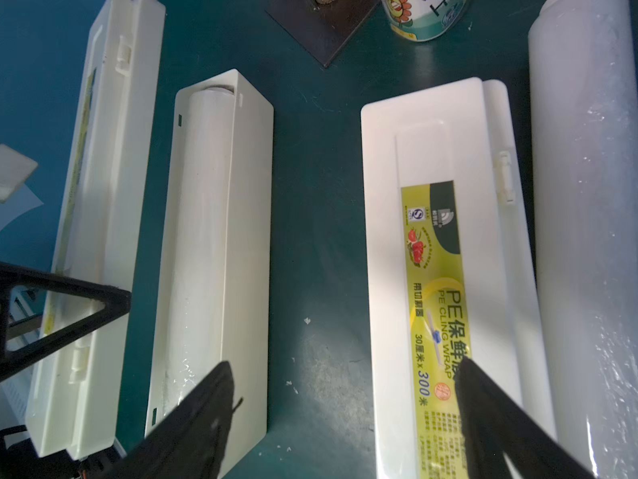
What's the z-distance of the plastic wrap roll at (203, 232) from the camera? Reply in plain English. The plastic wrap roll at (203, 232) sits 251 millimetres from the camera.
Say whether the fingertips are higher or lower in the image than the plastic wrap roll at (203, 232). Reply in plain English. In the image, the fingertips appear lower than the plastic wrap roll at (203, 232).
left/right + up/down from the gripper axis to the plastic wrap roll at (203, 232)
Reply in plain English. In gripper coordinates, pointing the fingers straight at the plastic wrap roll at (203, 232) calls for a shift of 127 millimetres to the left and 27 millimetres down.
